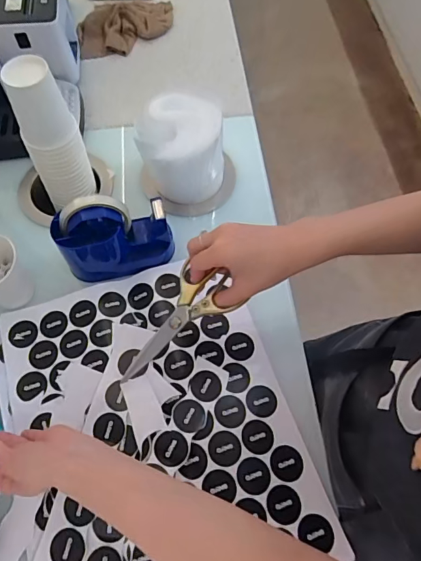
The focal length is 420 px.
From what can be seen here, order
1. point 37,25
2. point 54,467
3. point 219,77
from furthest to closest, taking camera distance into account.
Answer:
1. point 219,77
2. point 37,25
3. point 54,467

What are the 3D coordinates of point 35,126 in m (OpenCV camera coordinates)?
(-0.227, -0.200, 0.533)

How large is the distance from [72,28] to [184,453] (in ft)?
2.469

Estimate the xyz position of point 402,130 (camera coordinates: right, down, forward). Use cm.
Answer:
(75.6, -60.1, 171.9)

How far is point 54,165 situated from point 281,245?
14.08 inches

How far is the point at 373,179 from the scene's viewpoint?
5.262 ft

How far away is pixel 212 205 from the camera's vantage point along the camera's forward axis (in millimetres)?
654

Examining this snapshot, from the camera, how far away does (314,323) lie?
136.4 centimetres

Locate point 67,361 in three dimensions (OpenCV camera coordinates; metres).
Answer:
(-0.187, 0.104, 0.543)

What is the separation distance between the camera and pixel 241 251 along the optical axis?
416 millimetres

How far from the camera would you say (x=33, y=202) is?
2.123 feet

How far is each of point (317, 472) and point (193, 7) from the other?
85.3 centimetres

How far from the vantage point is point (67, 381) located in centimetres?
53.3

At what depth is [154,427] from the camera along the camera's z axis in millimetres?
502

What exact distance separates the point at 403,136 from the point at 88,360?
5.304ft

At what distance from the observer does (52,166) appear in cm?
58.5

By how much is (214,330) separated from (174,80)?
46.8cm

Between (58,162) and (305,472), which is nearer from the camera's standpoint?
(305,472)

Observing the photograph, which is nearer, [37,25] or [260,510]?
[260,510]

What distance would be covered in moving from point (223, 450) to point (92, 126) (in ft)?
1.829

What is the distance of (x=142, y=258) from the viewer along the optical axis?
584mm

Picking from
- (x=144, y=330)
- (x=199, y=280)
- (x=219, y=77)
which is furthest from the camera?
(x=219, y=77)

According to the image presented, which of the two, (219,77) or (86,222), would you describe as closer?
(86,222)
